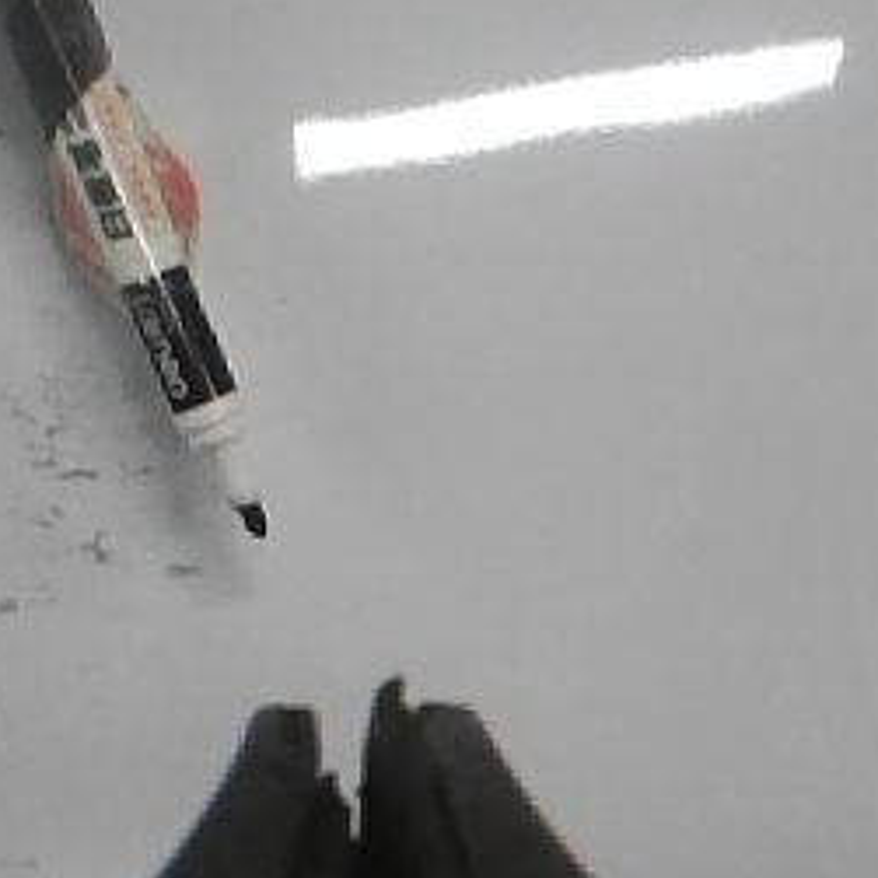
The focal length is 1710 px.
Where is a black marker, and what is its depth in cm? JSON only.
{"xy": [127, 194], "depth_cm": 34.3}
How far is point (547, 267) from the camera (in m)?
0.379
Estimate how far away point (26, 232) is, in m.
0.367
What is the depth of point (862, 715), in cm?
39.8
